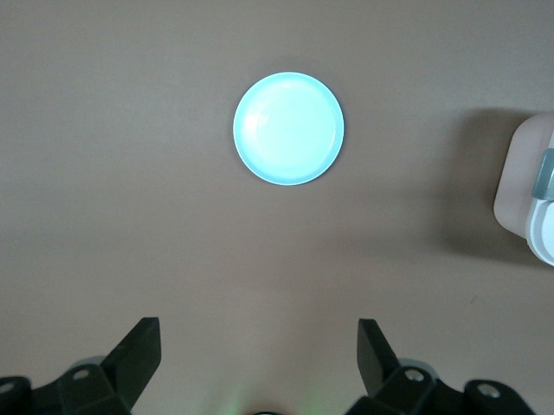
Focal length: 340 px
The camera sees the blue plate at pixel (289, 121) at a depth of 22 inches.
The blue plate at pixel (289, 121) is approximately 7 inches in width.
